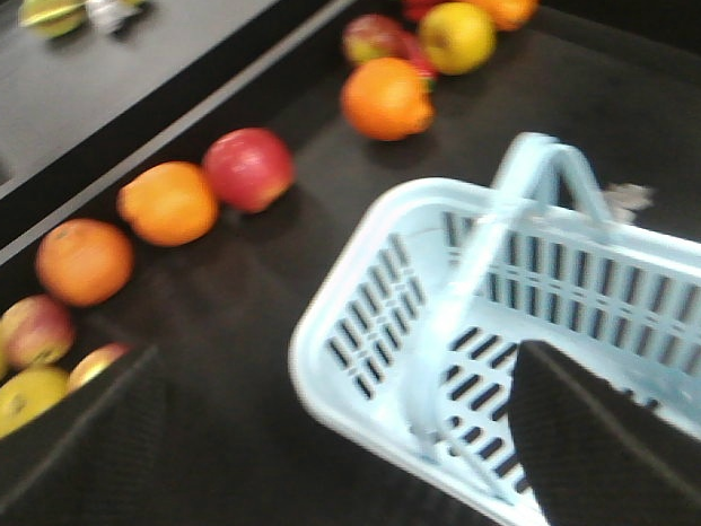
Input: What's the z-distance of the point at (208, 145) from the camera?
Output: 69.3cm.
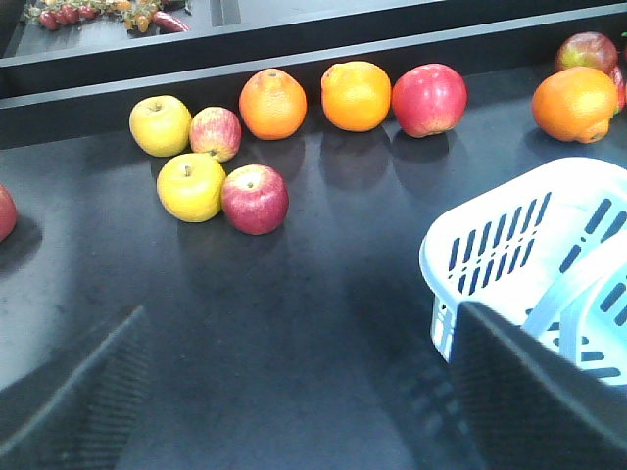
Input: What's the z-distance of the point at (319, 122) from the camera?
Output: 70.2cm.
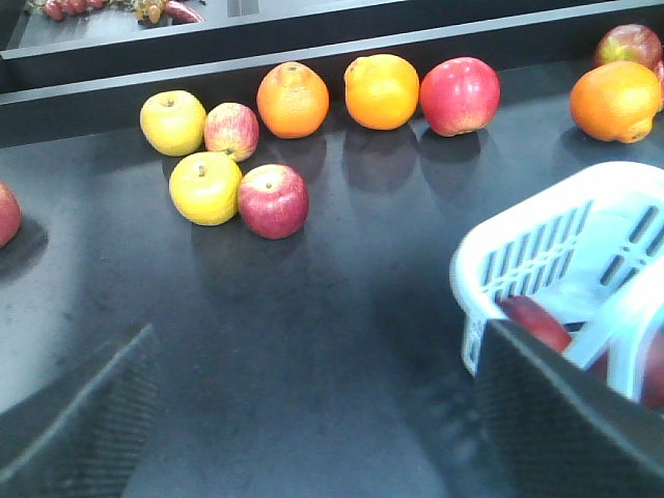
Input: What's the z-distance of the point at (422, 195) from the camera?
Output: 60.1cm.
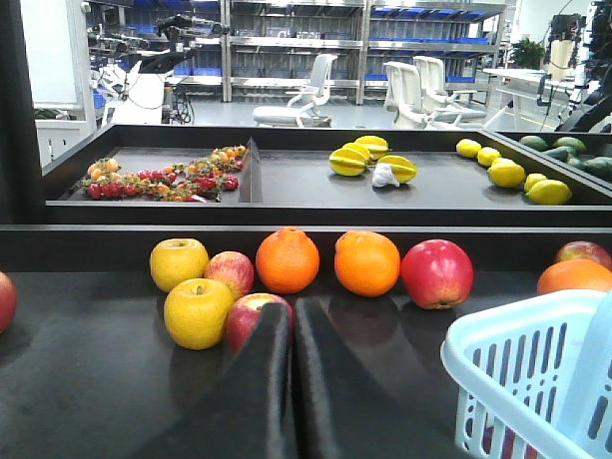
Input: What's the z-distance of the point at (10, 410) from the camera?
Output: 47.3cm.
